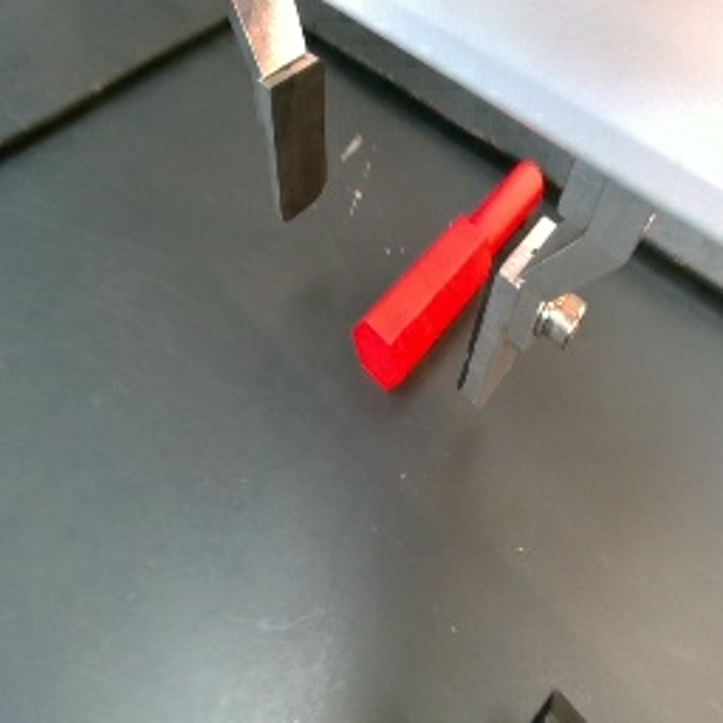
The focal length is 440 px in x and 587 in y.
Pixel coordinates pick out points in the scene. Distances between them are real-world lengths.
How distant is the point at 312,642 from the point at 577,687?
0.071m

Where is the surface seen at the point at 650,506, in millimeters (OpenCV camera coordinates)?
(94, 34, 137)

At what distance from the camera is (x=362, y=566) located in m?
0.129

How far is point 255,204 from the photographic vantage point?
20.0 cm

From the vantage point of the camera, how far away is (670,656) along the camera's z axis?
11.9cm

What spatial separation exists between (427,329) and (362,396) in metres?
0.028

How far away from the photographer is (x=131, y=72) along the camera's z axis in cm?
24.0

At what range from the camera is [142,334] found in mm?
166

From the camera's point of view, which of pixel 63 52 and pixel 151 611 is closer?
pixel 151 611

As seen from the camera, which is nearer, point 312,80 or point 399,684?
point 399,684

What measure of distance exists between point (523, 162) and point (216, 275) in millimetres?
135

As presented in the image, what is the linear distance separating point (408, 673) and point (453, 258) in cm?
10.0

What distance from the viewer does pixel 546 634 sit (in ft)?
0.397

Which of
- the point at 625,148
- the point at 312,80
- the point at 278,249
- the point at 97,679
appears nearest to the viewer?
the point at 625,148

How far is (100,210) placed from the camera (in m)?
0.197

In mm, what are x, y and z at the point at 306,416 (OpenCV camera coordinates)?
(-16, 13, 151)

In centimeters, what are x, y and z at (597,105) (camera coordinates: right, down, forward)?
(3.6, -2.9, 6.5)

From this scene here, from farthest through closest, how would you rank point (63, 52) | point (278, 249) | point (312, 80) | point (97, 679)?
point (63, 52)
point (278, 249)
point (312, 80)
point (97, 679)

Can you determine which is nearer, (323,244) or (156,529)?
(156,529)

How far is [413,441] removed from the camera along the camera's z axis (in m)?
0.147

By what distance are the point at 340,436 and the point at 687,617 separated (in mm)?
107

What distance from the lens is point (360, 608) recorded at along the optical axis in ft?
0.405

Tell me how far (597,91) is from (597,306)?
127mm
